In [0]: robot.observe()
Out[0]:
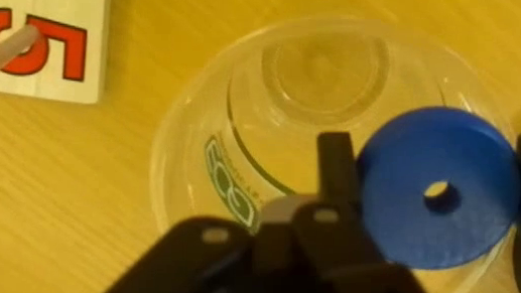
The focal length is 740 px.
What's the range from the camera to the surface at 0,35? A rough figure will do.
277 mm
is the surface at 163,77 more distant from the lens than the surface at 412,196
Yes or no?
yes
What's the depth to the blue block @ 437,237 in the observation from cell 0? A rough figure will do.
164 mm
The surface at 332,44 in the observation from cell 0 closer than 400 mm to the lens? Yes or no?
yes
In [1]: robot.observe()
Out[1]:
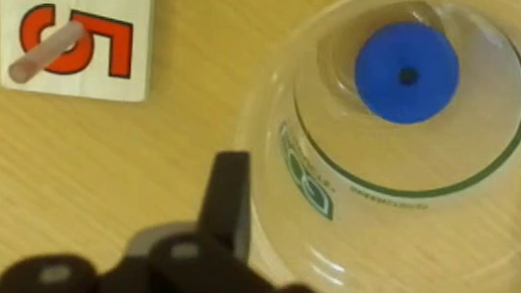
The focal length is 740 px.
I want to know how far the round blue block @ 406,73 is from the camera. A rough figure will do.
267 mm
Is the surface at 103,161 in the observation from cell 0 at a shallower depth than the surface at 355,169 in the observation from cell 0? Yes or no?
no
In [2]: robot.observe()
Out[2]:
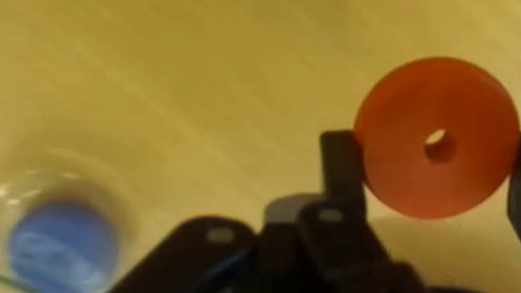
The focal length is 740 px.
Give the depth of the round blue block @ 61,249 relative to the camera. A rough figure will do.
262 mm
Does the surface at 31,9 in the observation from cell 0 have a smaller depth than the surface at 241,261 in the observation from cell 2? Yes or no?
no
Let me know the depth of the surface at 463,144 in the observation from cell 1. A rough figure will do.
291 mm
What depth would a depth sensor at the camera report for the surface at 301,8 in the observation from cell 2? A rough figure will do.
230 mm
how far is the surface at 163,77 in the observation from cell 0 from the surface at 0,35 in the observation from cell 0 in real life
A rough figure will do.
62 mm
